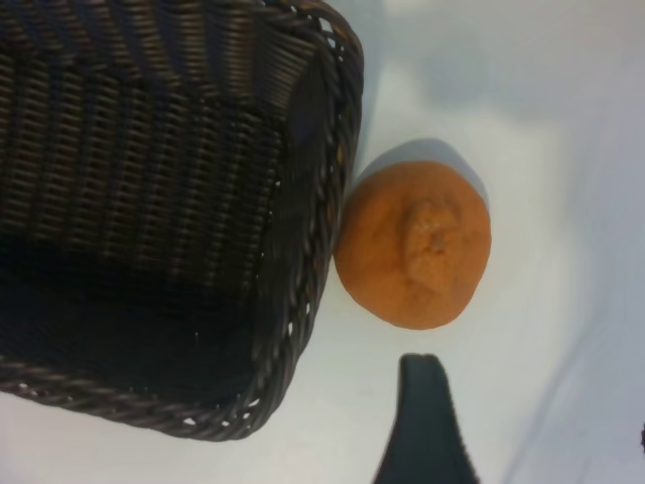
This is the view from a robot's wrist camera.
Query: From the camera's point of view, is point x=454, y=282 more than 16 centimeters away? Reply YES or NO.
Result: YES
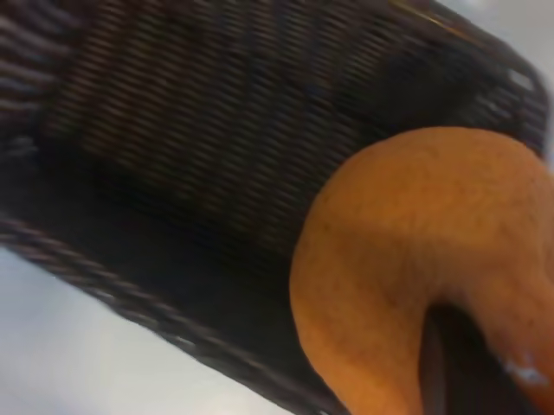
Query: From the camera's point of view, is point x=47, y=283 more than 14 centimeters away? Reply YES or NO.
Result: YES
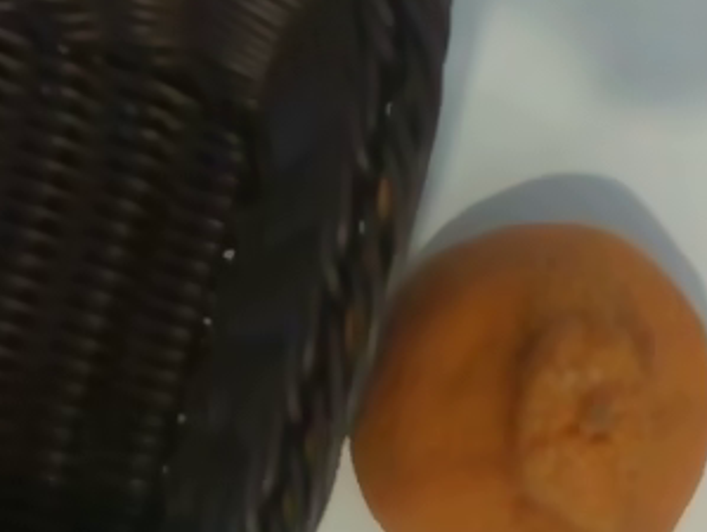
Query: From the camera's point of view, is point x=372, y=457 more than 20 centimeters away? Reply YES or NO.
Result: YES
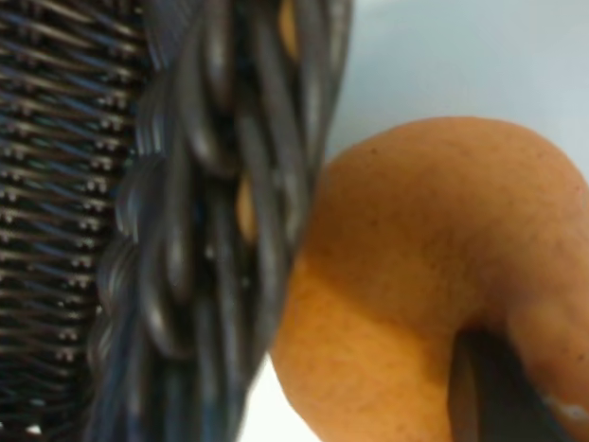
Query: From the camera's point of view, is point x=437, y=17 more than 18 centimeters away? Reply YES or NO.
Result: NO
